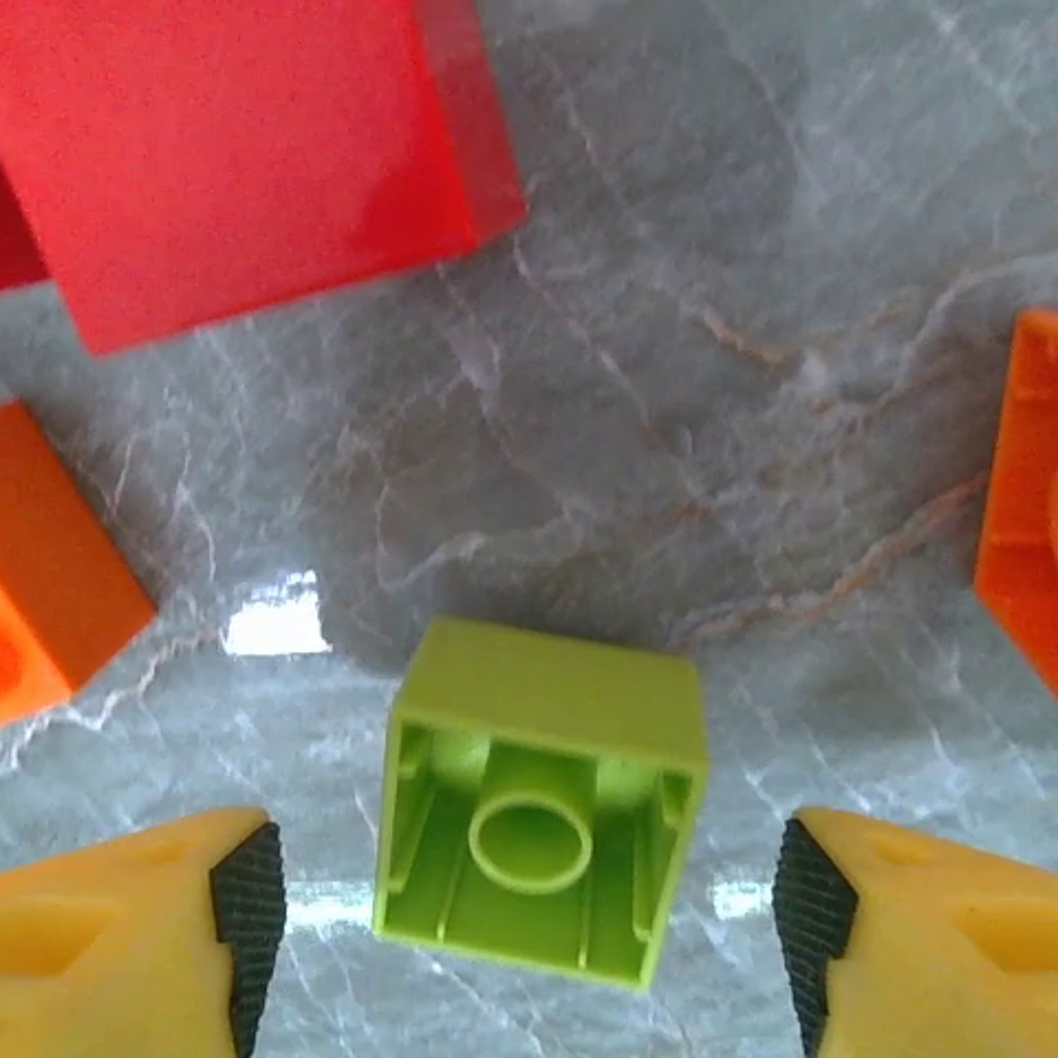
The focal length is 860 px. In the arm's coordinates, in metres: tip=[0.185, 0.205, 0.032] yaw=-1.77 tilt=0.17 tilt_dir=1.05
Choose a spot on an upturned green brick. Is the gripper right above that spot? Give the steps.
Upturned green brick: pixel (543, 805)
Where the gripper would land: (528, 845)
Offset right in the image ≈ 0.001 m
Offset up in the image ≈ 0.002 m
Image right, in the arm's axes = (cos(yaw), sin(yaw)) = (cos(-1.77), sin(-1.77)) = (-0.198, -0.980)
Image up, in the arm's axes = (-sin(yaw), cos(yaw)) = (0.980, -0.198)
Move = offset right × image right + offset up × image up = 0.001 × (-0.198, -0.980) + 0.002 × (0.980, -0.198) = (0.002, -0.001) m
New position = tip + move = (0.185, 0.205) + (0.002, -0.001) = (0.187, 0.204) m
Length of the move = √(0.002² + (-0.001)²) = 0.002 m
Lined up (within 0.02 m)? 0.002 < 0.02, so yes
